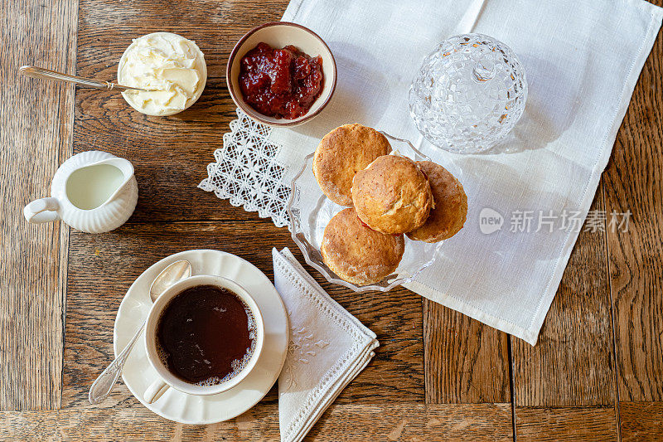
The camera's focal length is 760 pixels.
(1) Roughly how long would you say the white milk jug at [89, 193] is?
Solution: About 9.8 centimetres
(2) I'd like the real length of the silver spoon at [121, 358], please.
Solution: About 14.0 centimetres
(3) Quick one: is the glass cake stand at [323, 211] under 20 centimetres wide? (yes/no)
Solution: Yes
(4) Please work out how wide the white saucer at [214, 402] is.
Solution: About 14.8 centimetres
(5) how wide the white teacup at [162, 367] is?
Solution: About 9.3 centimetres
